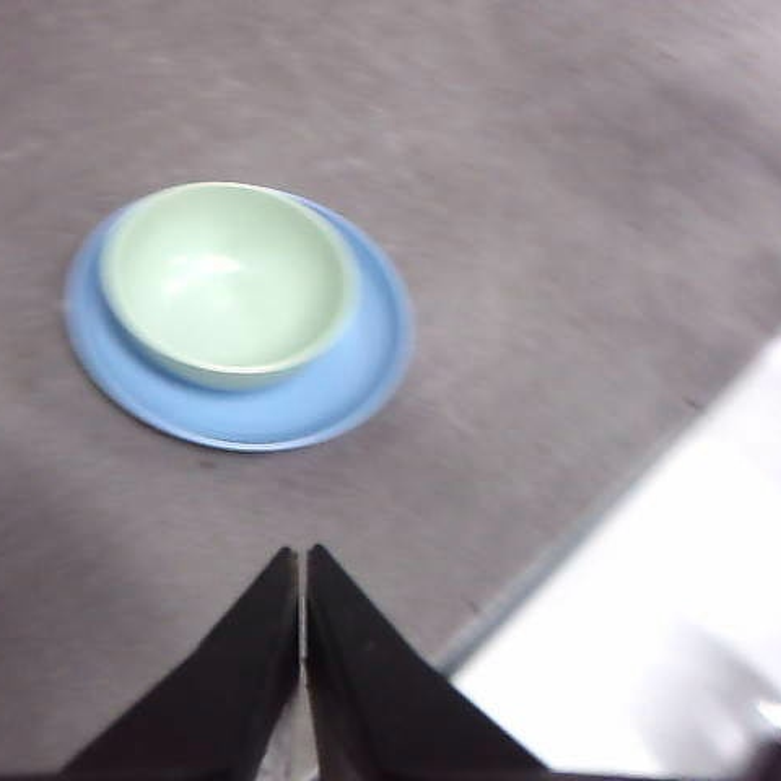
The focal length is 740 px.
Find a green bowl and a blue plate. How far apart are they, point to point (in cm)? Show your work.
Green bowl: at (228, 277), depth ≈ 47.5 cm
Blue plate: at (326, 399), depth ≈ 43.4 cm
Difference in the image plane ≈ 10.0 cm
Depth difference = 47.5 - 43.4 = 4.1 cm
Total distance = sqrt(difference in the image plane^2 + depth difference^2) = sqrt(10.0^2 + 4.1^2) = 10.8 cm
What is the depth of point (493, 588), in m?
0.393
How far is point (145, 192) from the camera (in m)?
0.517
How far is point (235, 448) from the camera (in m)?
0.404
